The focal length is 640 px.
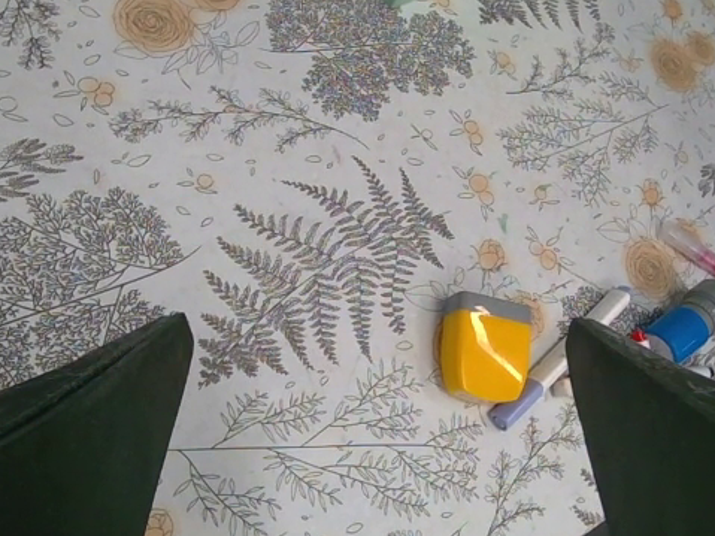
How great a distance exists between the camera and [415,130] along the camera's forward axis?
37.0cm

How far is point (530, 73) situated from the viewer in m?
0.413

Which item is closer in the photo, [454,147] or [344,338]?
[344,338]

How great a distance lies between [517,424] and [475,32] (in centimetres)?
24.6

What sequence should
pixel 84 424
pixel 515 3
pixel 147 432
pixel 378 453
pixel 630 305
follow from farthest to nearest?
pixel 515 3 > pixel 630 305 > pixel 378 453 > pixel 147 432 > pixel 84 424

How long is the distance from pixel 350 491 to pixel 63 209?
18.4 centimetres

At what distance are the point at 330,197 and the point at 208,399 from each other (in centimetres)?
12.0

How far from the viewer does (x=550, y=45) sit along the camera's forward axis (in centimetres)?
42.7

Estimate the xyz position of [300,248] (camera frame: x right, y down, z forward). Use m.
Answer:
(-0.028, -0.010, 0.327)

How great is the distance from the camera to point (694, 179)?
43.7cm

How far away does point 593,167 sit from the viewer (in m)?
0.409

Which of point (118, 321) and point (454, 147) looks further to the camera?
point (454, 147)

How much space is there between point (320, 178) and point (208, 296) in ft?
0.285

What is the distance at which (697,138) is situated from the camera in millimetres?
451

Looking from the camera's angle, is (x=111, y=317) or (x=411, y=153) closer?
(x=111, y=317)

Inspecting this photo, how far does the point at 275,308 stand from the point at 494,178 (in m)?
0.156

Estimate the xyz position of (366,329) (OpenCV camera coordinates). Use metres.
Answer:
(0.005, 0.031, 0.325)

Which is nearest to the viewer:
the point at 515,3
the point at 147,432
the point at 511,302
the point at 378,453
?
the point at 147,432

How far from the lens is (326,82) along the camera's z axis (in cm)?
35.9

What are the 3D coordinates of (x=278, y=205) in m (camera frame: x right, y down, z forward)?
(-0.040, -0.032, 0.329)

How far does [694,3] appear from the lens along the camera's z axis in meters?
0.496

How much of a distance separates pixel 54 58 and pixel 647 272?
35.7cm

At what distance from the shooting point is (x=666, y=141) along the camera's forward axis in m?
0.439
